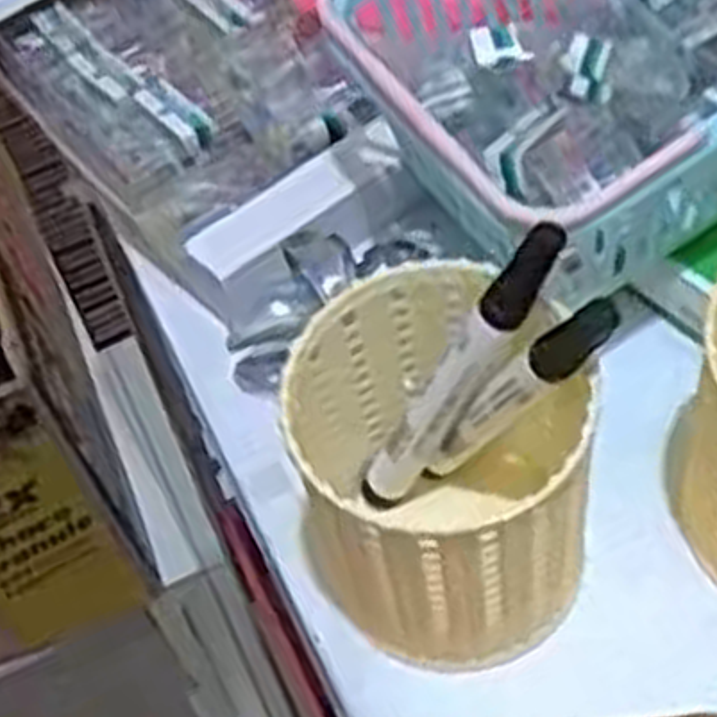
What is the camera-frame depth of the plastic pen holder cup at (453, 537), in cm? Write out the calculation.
Edge pixels: (437, 261), (437, 670)
True size parallel to the image plane ≈ 12.1 cm
Size in pixels = 670 - 261 = 409 px
Focal length ≈ 1430 px
Distance = focal length × true size / size in pixels = 1430 × 12.1 / 409 = 42.3 cm
